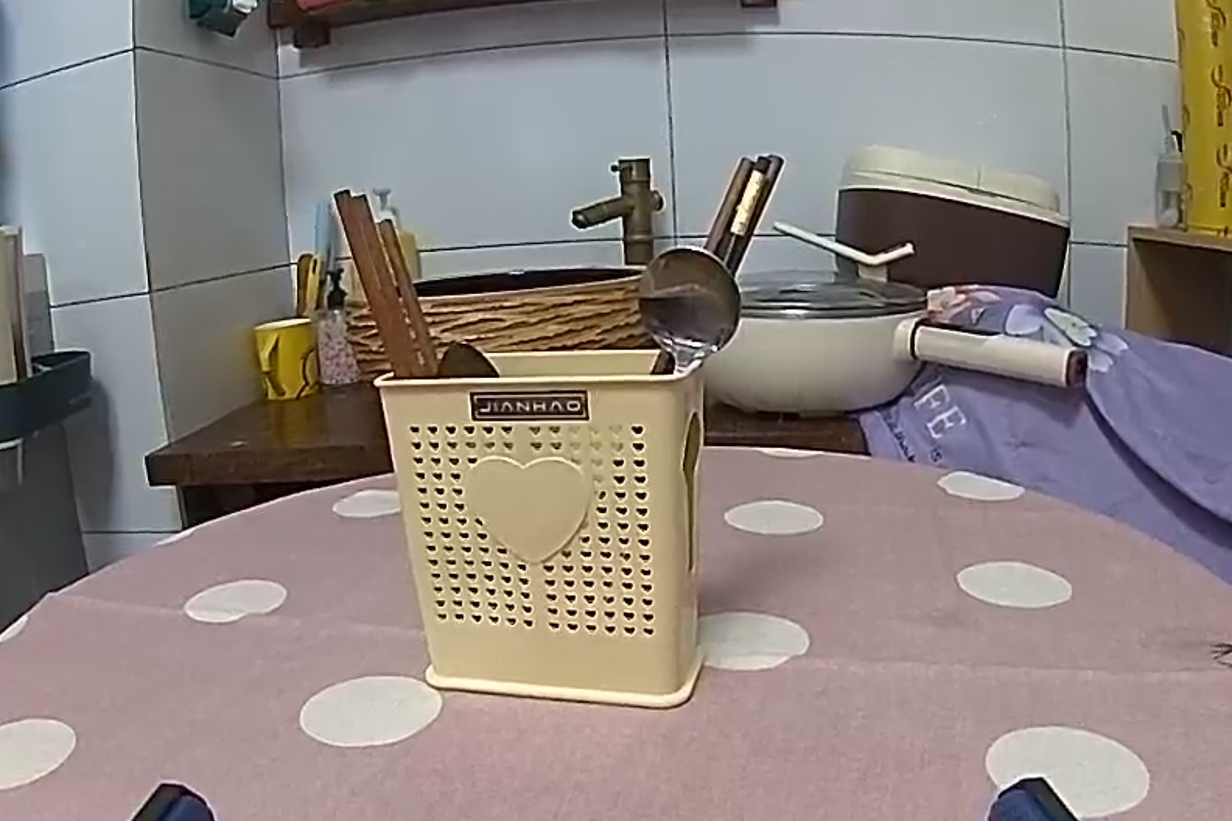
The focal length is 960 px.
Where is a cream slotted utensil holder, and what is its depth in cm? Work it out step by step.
Location: (551, 471)
Opposite edges: (403, 528), (693, 528)
Apparent size = 693 − 403 = 290 px
Real size ≈ 13.6 cm
Distance from the camera = focal length × real size ÷ apparent size = 960 × 13.6 ÷ 290 = 45.0 cm
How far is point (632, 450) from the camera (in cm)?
40.3
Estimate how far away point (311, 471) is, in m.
1.003
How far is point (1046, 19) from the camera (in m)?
1.173
